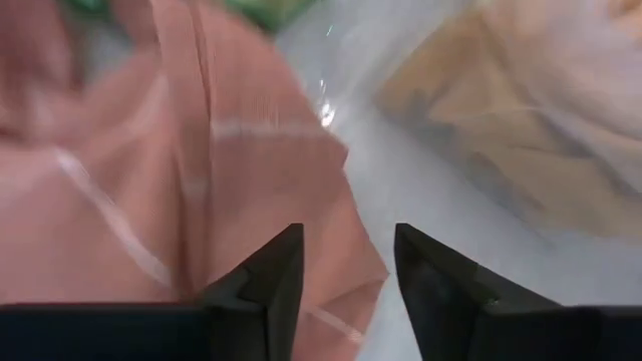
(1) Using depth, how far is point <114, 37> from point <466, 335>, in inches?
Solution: 9.0 in
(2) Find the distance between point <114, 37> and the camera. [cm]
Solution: 19.0 cm
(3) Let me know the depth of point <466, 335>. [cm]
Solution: 6.3 cm
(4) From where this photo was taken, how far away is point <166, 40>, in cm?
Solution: 13.9 cm
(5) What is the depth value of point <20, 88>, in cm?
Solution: 15.4 cm
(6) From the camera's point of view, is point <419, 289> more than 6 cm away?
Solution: yep
